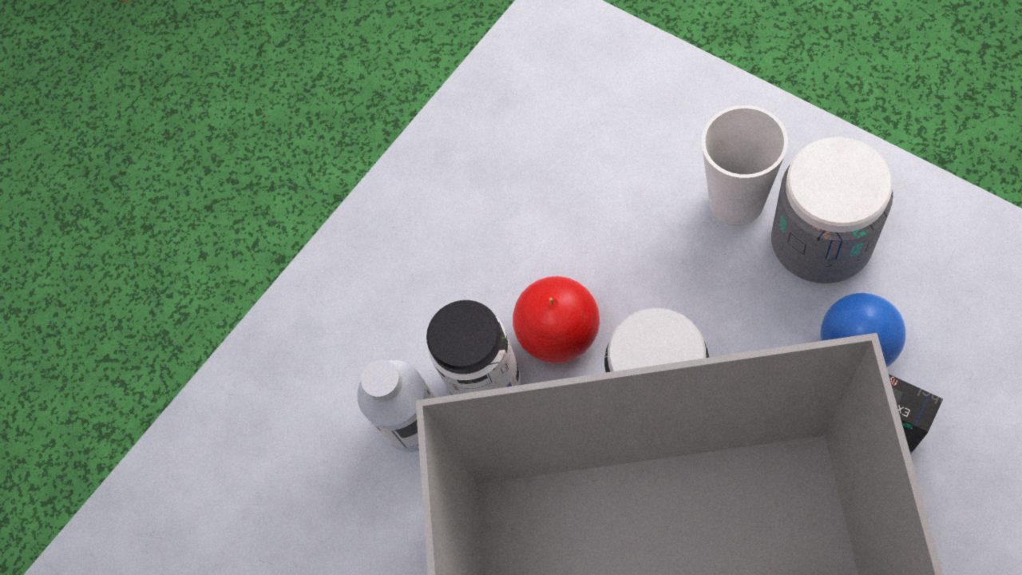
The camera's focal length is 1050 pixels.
- sensor-to-jar seen at x=831, y=209 distance: 826 millimetres.
- pixel x=155, y=512 distance from lens: 915 millimetres.
- the bottle seen at x=393, y=401 depth value: 822 millimetres.
- the cup seen at x=742, y=152 depth value: 932 millimetres.
- range to the ball seen at x=865, y=321: 830 millimetres.
- pixel x=54, y=311 camera depth: 1719 millimetres.
- distance from camera to pixel x=904, y=426: 793 millimetres.
